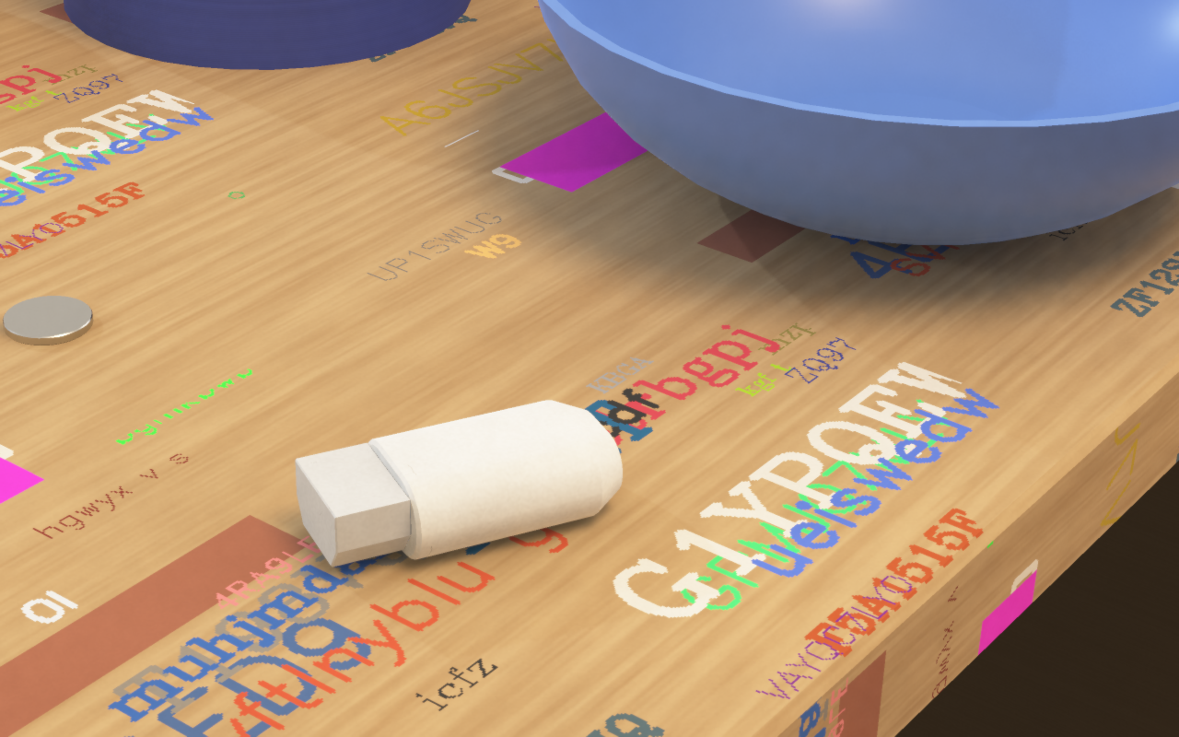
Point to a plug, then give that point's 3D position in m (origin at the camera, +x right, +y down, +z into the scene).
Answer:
(458, 483), at (-0.023, 0.020, 0.401)

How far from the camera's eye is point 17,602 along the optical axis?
1.289ft

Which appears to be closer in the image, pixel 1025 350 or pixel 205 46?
pixel 1025 350

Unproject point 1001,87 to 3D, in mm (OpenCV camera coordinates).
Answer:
(104, -71, 585)

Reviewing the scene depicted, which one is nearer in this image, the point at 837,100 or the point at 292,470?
the point at 292,470

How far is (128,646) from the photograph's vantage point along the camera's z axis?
383 millimetres

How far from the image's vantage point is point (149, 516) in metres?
0.417

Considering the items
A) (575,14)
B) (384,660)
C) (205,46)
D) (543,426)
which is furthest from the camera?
(205,46)

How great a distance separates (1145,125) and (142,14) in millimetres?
267

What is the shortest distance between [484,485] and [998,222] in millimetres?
139

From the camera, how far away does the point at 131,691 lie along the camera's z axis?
37.3 cm

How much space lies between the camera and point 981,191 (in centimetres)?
46.7

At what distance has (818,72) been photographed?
1.937ft

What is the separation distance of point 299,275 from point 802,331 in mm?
109

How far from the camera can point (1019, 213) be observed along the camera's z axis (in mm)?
477

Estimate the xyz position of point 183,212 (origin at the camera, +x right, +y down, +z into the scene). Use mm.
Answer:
(-92, -35, 524)

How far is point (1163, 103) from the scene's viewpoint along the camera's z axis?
1.814ft

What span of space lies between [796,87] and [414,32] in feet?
0.342
